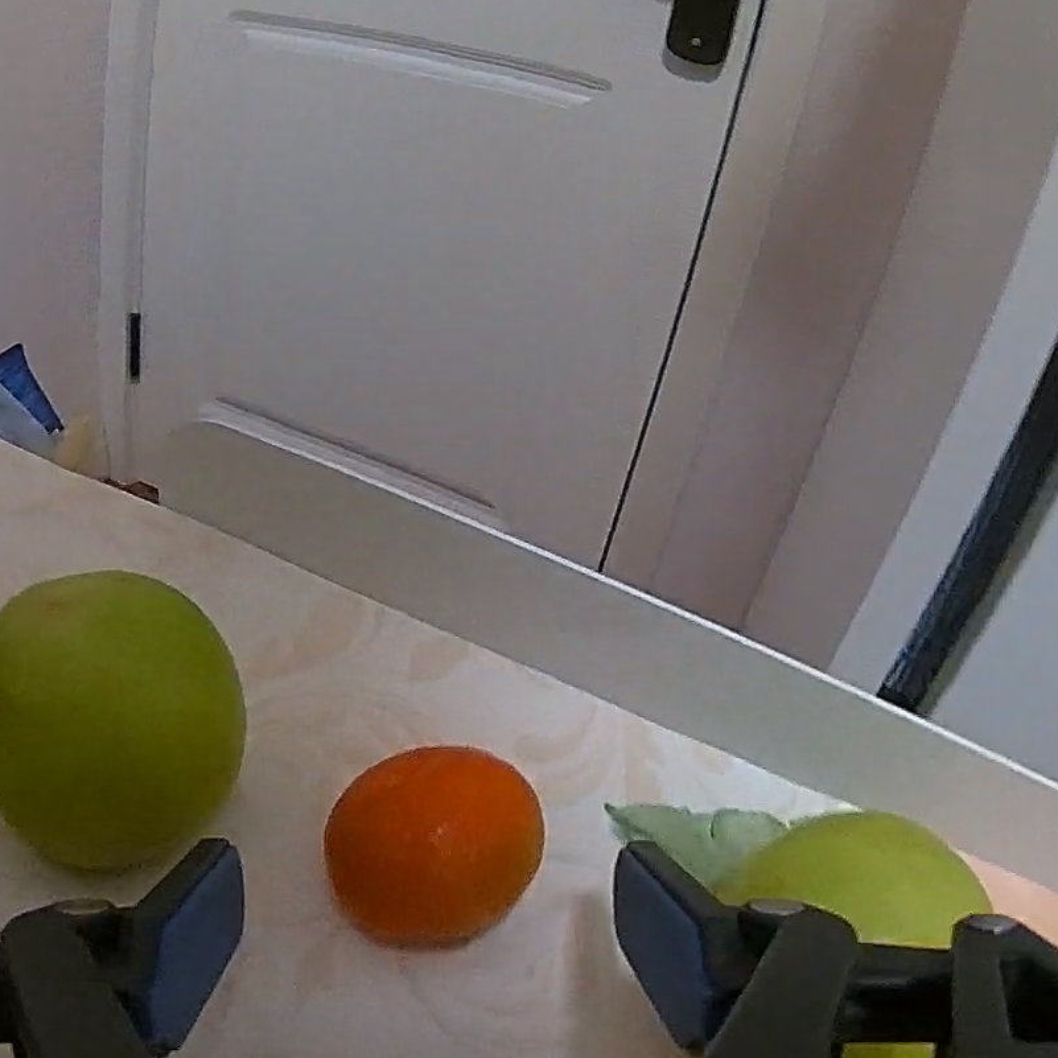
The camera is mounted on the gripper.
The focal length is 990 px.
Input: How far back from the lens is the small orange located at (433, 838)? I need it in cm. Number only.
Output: 16.4
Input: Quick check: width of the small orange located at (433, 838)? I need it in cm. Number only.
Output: 3.9
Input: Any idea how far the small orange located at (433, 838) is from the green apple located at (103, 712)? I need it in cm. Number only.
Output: 5.9
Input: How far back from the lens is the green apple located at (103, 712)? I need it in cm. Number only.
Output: 15.6
